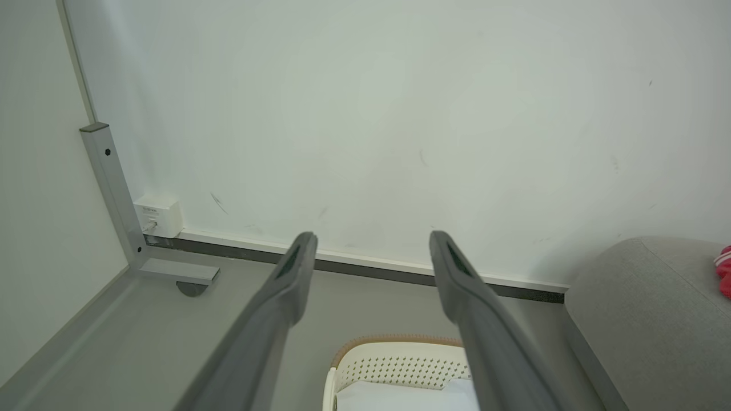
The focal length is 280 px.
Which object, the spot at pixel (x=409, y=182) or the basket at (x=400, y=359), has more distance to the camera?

The spot at pixel (x=409, y=182).

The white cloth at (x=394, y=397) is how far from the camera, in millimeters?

471 mm.

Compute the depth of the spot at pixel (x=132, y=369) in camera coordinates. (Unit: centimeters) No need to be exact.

50 cm.

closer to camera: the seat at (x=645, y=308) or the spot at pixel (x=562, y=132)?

The seat at (x=645, y=308).

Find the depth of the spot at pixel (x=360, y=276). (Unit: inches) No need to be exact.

31 in.

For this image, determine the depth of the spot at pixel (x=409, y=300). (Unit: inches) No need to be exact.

29 in.

